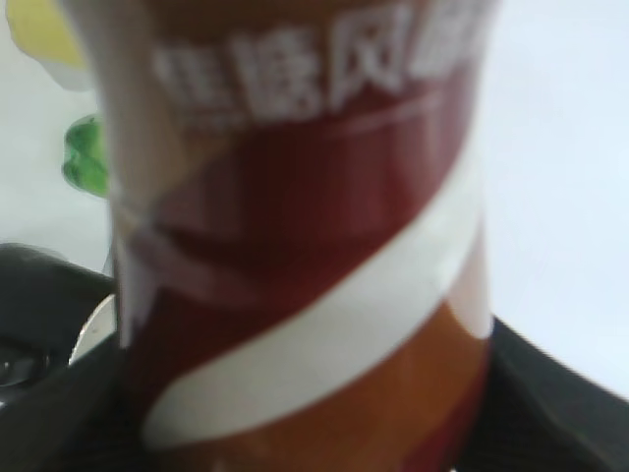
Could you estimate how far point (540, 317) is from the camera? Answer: Looks like 39.8 cm.
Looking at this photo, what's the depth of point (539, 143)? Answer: Close to 36.3 cm.
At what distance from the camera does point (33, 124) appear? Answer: Roughly 33.2 cm from the viewpoint.
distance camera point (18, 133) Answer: That's 33.3 cm.
